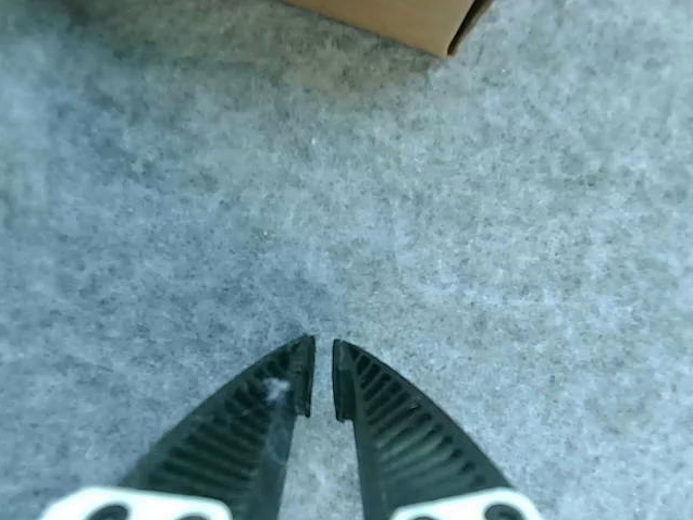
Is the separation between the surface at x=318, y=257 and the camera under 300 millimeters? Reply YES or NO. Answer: YES
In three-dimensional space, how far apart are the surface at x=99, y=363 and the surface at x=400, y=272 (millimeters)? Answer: around 82 millimeters
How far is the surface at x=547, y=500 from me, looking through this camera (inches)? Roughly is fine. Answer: around 5 inches
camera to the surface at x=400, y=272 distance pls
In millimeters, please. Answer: around 137 millimeters
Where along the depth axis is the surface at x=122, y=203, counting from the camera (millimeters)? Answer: around 133 millimeters
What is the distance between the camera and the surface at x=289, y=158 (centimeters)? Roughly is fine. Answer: around 14 centimeters
